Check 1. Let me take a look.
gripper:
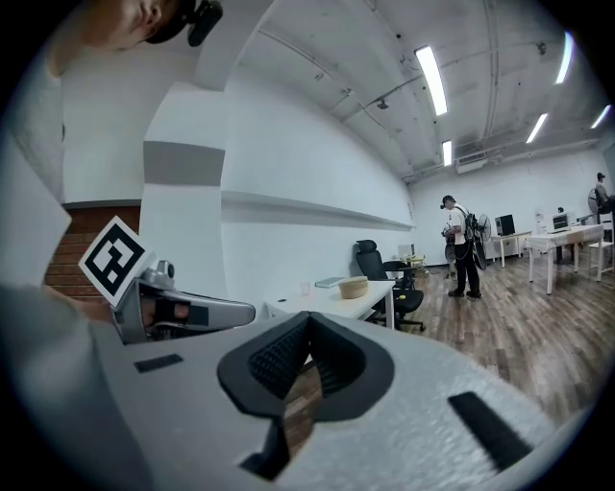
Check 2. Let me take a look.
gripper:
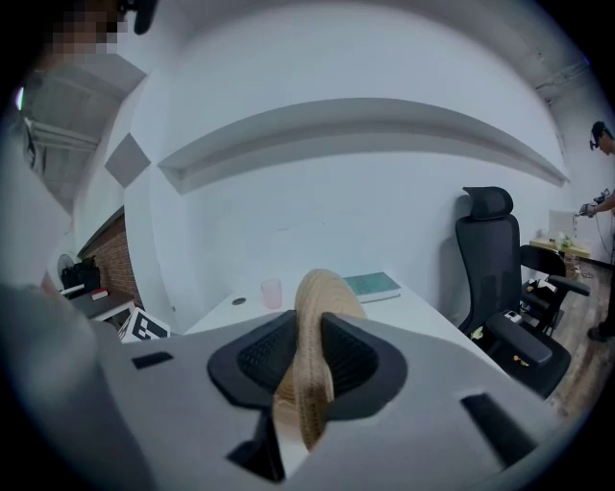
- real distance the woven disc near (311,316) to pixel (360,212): 56.7 cm.
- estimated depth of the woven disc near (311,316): 10.3 cm.
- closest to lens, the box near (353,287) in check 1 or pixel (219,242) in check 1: Pixel (219,242) in check 1.
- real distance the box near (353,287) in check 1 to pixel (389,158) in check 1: 388.9 cm.
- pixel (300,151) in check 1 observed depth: 124.2 cm.
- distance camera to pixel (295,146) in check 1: 120.6 cm.
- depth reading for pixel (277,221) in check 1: 114.5 cm.
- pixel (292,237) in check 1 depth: 122.0 cm.
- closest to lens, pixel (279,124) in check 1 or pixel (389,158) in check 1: Pixel (279,124) in check 1.
